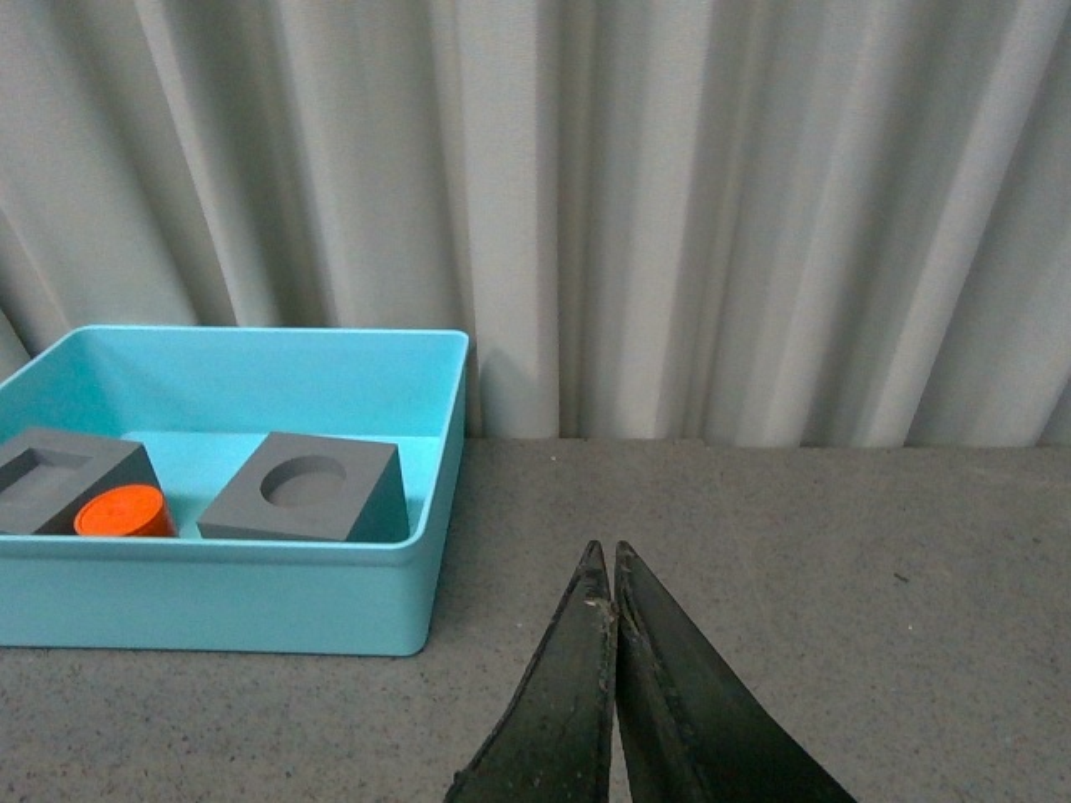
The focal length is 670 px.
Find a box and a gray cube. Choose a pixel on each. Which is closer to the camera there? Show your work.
Box: pixel (198, 393), depth ≈ 56.2 cm
Gray cube: pixel (307, 485), depth ≈ 41.9 cm
Comparison: 41.9 < 56.2
Closer: gray cube
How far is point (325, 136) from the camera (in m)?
0.460
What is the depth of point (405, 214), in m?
0.508
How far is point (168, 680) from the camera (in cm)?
38.0
